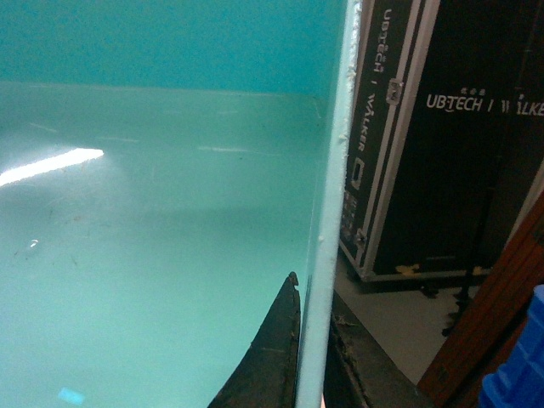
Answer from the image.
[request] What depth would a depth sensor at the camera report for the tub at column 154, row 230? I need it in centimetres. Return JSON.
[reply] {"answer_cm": 17.3}
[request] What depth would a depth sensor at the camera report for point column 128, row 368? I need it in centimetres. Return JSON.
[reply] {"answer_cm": 15.1}
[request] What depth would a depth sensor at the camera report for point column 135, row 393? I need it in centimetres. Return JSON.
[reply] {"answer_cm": 14.7}
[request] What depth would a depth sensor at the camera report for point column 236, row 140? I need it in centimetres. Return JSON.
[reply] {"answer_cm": 18.8}
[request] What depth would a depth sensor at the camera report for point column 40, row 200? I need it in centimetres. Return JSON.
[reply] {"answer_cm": 18.0}
